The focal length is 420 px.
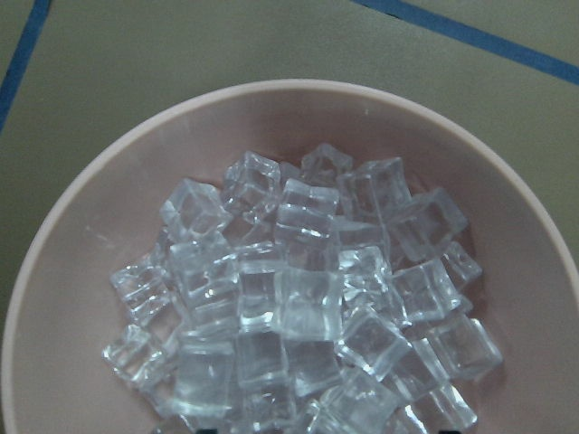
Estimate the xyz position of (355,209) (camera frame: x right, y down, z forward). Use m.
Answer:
(0.029, -0.003, 0.185)

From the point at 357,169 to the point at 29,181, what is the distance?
18.7 centimetres

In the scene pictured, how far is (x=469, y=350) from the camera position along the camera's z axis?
18.1 cm

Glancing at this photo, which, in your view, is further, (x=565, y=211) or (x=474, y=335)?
(x=565, y=211)

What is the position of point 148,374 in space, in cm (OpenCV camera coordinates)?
(-6.4, 7.2, 18.8)

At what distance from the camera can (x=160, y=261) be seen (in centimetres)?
19.2

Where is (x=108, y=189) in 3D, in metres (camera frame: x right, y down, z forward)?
(-0.067, -0.010, 0.153)

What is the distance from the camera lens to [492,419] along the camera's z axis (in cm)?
17.8

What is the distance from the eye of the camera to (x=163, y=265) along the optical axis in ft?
0.63

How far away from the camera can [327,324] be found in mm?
178

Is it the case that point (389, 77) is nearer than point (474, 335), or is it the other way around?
point (474, 335)

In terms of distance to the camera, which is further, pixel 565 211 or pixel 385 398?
pixel 565 211

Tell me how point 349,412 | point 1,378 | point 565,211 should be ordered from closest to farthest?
1. point 1,378
2. point 349,412
3. point 565,211

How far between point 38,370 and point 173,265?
6.3 centimetres

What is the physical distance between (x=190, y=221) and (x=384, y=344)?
0.332ft

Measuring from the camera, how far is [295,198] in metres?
0.19

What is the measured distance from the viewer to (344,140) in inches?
6.97

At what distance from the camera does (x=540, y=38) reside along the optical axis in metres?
0.24

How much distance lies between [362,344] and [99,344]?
11.5 cm

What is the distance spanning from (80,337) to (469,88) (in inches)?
9.29

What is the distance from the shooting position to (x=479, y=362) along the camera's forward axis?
0.18 meters

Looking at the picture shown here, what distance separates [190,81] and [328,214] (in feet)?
0.39

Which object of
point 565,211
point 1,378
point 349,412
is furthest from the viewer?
point 565,211
